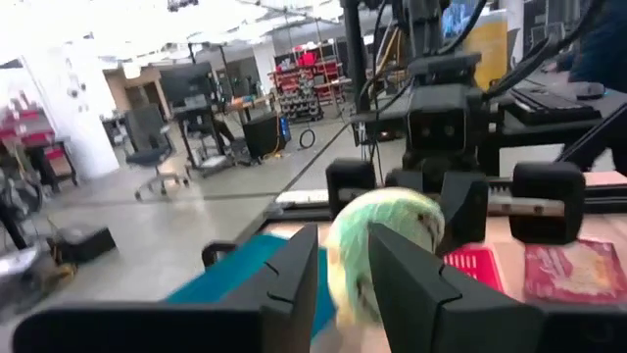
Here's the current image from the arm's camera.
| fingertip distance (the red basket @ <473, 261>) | 36.6 cm. |
